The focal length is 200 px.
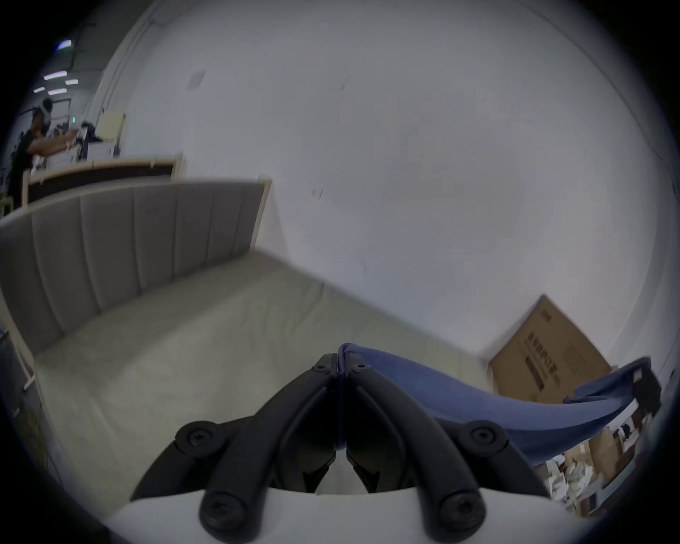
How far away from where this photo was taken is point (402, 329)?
885mm

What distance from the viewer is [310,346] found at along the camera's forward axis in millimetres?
601

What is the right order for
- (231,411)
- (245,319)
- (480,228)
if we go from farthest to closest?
(480,228), (245,319), (231,411)

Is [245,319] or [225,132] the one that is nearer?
[245,319]

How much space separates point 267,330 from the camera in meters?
0.59

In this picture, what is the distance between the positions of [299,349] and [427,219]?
27.37 inches

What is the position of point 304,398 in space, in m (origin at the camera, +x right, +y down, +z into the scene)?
(-0.014, 0.049, 0.068)

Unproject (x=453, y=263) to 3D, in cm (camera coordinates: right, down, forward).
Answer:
(49.6, -4.2, 79.8)

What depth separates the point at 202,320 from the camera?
0.50 meters

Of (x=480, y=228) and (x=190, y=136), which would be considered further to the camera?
(x=190, y=136)

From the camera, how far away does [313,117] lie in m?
0.74

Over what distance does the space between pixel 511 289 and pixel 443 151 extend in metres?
0.72

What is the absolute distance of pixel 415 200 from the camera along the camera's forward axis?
76.0 centimetres

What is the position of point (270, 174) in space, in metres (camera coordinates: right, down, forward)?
(-0.346, -0.488, 0.880)

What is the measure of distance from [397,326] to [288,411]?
903 mm

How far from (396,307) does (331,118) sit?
0.93 meters

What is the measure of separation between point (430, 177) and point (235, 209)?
0.82 metres

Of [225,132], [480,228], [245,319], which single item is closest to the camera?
[245,319]

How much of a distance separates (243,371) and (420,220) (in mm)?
823

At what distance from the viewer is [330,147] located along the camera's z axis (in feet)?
2.53

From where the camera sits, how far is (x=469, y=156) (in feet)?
2.07

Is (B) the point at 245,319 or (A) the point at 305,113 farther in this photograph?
(A) the point at 305,113

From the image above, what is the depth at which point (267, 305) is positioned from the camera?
694mm
